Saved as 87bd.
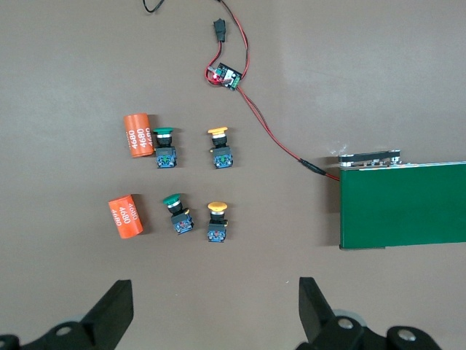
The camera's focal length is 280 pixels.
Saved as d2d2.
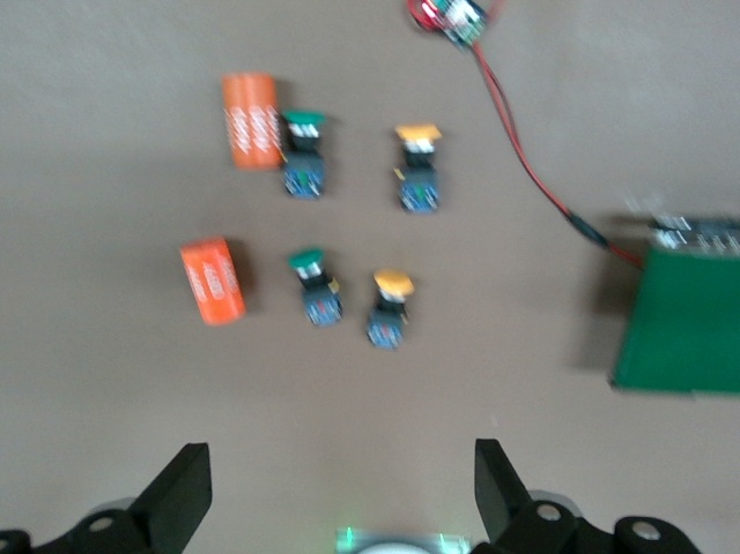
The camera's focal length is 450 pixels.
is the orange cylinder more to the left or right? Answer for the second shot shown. left
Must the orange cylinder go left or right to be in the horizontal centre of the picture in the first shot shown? right
